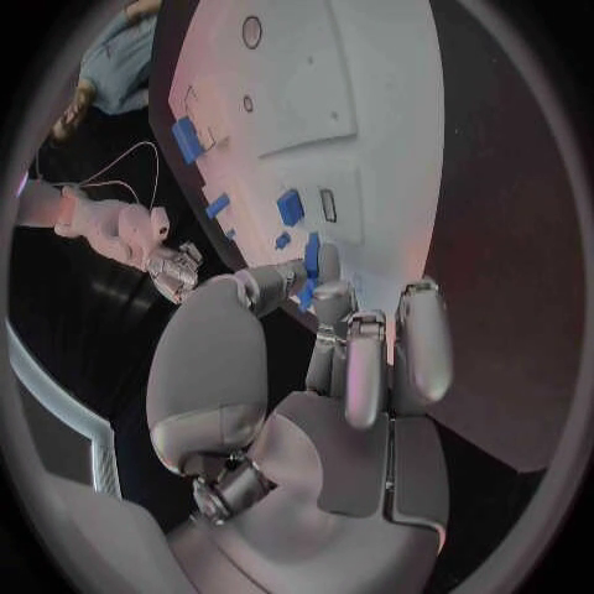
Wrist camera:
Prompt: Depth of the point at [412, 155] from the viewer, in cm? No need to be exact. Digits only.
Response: 7

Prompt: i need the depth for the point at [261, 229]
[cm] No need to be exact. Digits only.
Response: 24

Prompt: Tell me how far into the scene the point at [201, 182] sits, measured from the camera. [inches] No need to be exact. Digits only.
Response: 12

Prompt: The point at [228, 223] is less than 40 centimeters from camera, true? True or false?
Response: true

